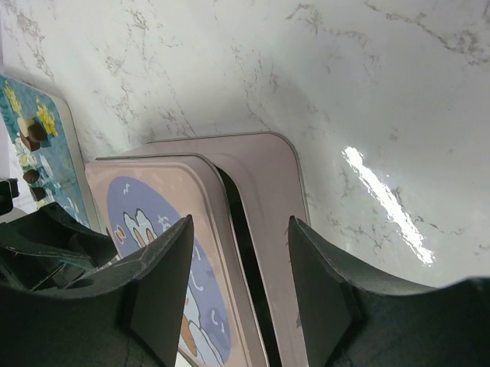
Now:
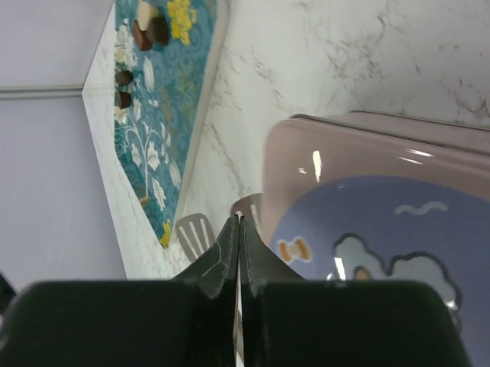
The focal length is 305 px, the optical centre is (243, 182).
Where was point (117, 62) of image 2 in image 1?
[23, 166]
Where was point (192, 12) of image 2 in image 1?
[51, 114]
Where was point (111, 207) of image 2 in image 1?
hidden
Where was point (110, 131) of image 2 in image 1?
hidden
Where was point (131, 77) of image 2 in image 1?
[38, 173]
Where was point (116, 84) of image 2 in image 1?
[27, 183]
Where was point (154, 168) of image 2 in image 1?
hidden
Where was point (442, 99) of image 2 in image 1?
[158, 117]
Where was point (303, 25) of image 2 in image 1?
[100, 102]
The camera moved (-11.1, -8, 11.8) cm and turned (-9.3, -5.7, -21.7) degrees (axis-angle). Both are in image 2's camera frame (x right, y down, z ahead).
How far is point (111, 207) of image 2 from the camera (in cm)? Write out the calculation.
In image 1: hidden, so can't triangulate
Depth by eye ≈ 83.4 cm
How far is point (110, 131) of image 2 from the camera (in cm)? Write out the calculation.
In image 1: hidden, so can't triangulate
Depth by eye ≈ 67.6 cm
